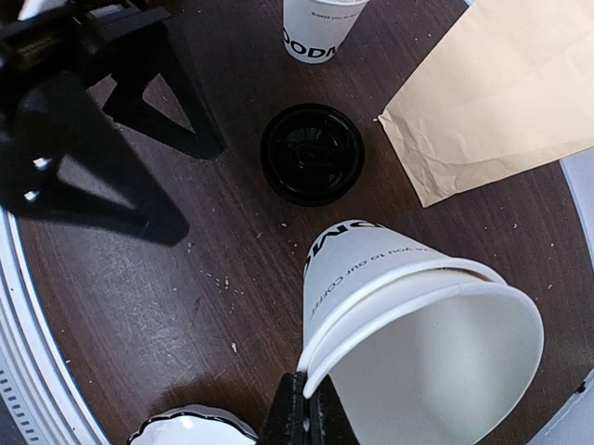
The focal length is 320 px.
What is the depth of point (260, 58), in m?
0.32
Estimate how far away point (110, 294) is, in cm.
26.0
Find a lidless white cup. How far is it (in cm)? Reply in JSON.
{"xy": [428, 345], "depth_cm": 13.6}
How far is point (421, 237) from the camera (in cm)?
31.5
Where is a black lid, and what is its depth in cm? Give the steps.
Position in the image: (312, 148)
Edges: (261, 155), (364, 155)
Span in the image = 364 - 261 = 103 px
True span: about 8.8 cm
Depth = focal length * true span / span in the image = 320 * 8.8 / 103 = 27.3 cm
